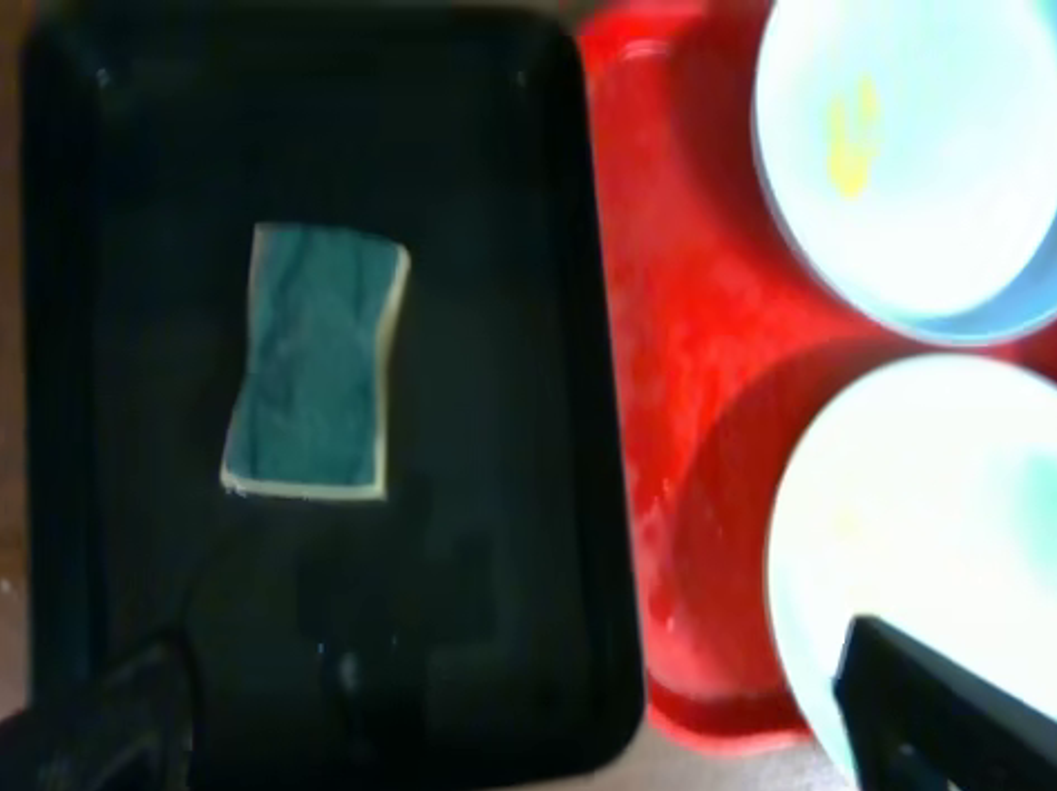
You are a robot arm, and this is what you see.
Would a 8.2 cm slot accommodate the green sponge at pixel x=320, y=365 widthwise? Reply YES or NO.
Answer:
YES.
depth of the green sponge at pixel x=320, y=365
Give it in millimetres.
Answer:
Roughly 246 mm.
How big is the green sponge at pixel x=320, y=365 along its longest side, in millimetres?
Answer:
Roughly 94 mm.
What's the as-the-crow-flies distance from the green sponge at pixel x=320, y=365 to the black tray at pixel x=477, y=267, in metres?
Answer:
Roughly 0.077 m.
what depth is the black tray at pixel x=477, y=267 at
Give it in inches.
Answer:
Roughly 11.3 in.
